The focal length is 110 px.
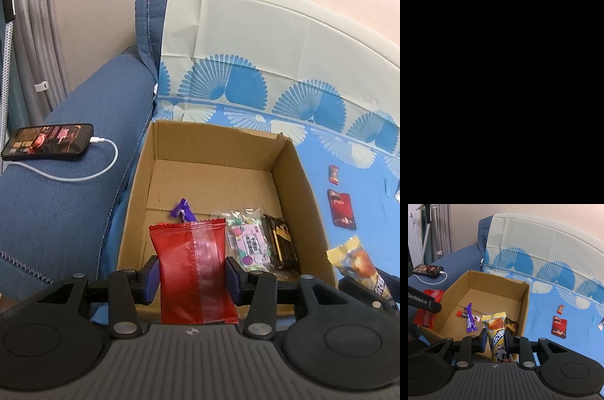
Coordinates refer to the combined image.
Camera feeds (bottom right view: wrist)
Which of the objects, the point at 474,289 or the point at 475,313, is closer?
the point at 475,313

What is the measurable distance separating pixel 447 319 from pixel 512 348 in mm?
375

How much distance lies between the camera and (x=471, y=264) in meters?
0.598

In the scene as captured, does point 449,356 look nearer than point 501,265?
Yes

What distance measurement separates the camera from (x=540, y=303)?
0.568 metres

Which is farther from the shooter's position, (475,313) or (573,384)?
(475,313)

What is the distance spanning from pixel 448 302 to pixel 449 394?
39.8 centimetres

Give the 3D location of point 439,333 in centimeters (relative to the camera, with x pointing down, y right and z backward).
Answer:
(11.2, -23.3, -33.6)

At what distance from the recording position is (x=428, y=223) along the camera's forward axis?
50.8 centimetres

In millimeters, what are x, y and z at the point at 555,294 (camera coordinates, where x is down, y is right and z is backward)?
(-49, 299, -642)

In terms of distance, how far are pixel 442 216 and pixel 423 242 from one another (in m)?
0.291

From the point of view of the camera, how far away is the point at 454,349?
0.081 m

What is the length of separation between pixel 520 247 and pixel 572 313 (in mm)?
494

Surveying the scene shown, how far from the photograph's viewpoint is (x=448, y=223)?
2.506 feet

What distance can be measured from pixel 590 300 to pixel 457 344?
2.816ft

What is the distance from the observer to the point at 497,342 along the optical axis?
0.118 metres

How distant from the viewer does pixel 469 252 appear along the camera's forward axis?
62.0 cm

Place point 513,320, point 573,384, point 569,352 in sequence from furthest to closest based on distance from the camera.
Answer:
point 513,320, point 569,352, point 573,384

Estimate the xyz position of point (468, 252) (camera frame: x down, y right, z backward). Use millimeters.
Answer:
(-310, -224, -623)

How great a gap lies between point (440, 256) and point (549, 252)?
2.702 feet

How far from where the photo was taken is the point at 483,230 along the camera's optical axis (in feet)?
2.061

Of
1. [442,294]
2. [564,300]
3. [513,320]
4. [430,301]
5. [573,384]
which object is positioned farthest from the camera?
[564,300]

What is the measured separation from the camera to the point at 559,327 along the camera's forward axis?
46.1cm
